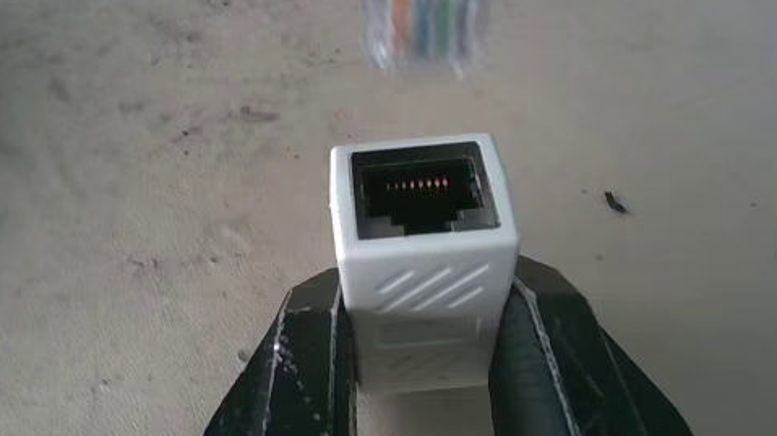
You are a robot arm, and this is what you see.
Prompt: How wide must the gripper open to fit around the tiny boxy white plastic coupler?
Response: roughly 2.1 cm

